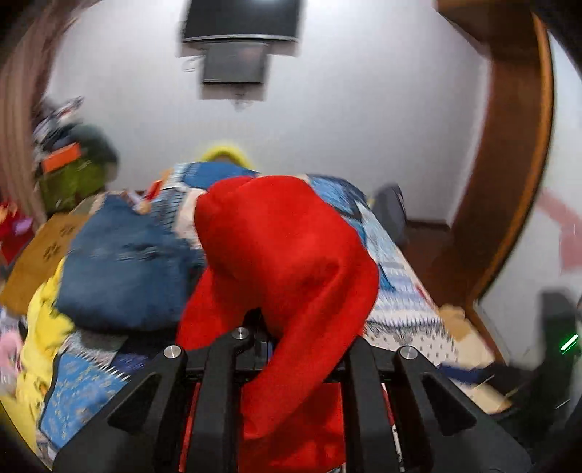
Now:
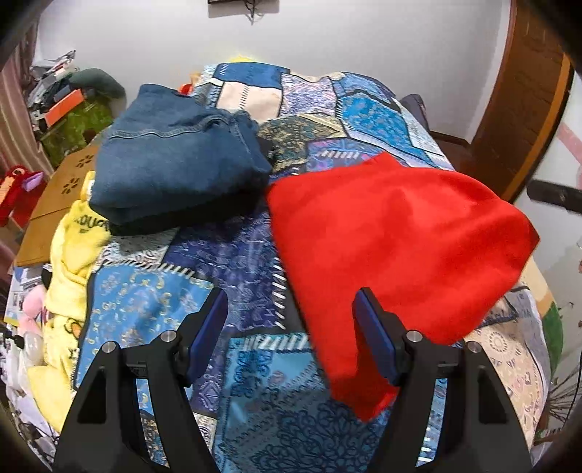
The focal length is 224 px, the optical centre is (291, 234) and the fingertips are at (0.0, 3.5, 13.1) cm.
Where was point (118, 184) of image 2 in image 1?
[73, 305]
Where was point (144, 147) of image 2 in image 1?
[97, 270]
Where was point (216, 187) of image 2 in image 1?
[146, 325]
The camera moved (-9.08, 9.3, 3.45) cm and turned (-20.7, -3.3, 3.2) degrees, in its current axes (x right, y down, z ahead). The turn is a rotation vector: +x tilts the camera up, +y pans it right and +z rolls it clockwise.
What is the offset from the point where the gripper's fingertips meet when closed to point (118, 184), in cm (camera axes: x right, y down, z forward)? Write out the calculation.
In image 1: (73, 305)
Lens distortion: too large to triangulate
Estimated depth ≈ 19.5 cm
Right of the camera ≈ -19.9 cm
Down from the camera ≈ -5.7 cm
Offset = (right, down, depth) - fingertips = (-19.9, -5.7, 19.5) - (0.0, 3.5, 13.1) = (-19.9, -9.2, 6.4) cm
Between the fingers? no
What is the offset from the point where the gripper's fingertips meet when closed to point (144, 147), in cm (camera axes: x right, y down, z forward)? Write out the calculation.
In image 1: (97, 270)
Lens distortion: too large to triangulate
Estimated depth ≈ 22.8 cm
Right of the camera ≈ -19.1 cm
Down from the camera ≈ -11.2 cm
Offset = (right, down, depth) - fingertips = (-19.1, -11.2, 22.8) - (0.0, 3.5, 13.1) = (-19.1, -14.7, 9.7) cm
Between the fingers? no
